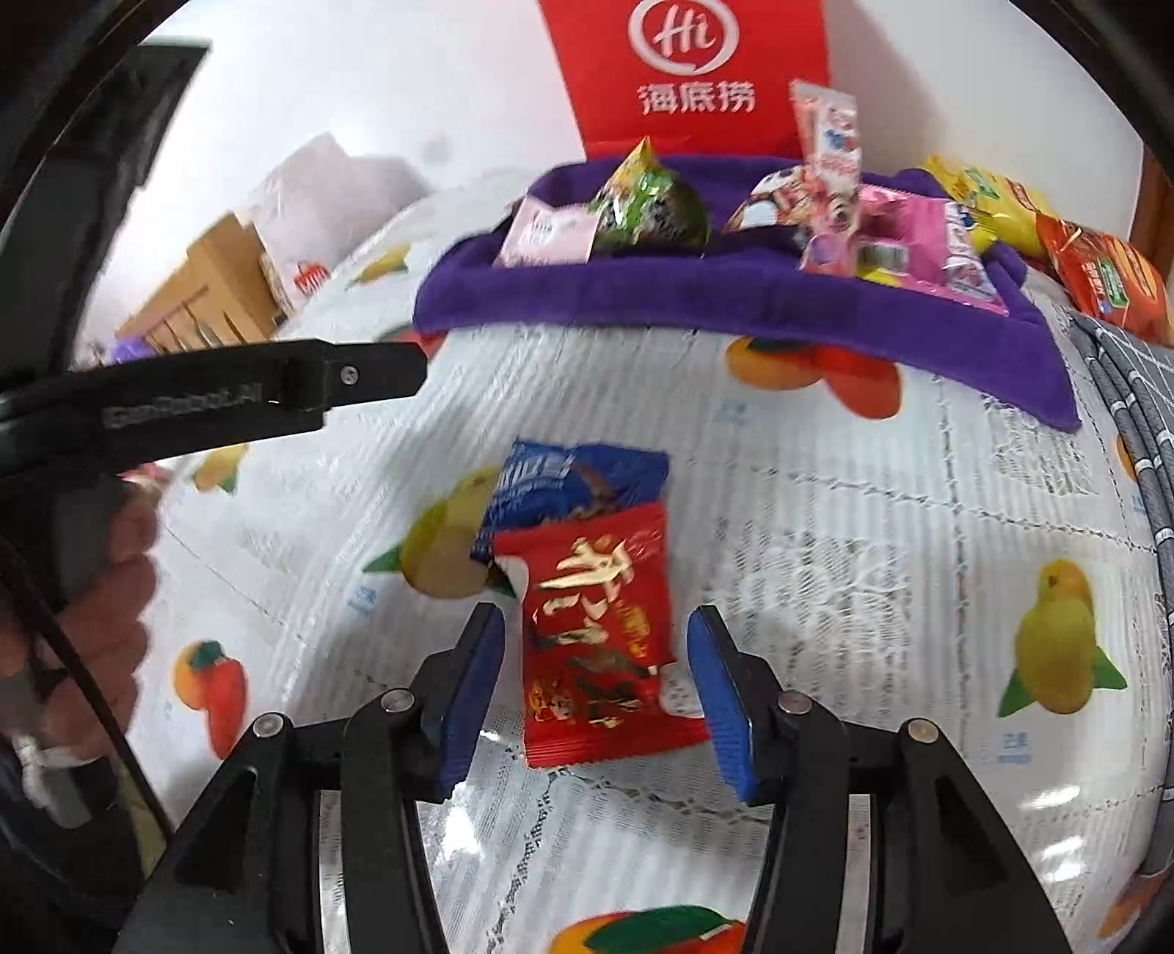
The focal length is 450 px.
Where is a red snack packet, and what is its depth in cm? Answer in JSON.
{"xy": [593, 581], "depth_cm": 10.8}
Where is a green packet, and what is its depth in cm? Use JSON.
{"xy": [646, 207], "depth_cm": 21.4}
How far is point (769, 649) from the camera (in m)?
0.124
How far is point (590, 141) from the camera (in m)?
0.318
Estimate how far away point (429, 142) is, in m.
0.431
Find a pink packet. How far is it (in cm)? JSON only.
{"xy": [544, 236], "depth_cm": 22.8}
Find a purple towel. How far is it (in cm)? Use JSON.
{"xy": [748, 286], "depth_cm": 17.9}
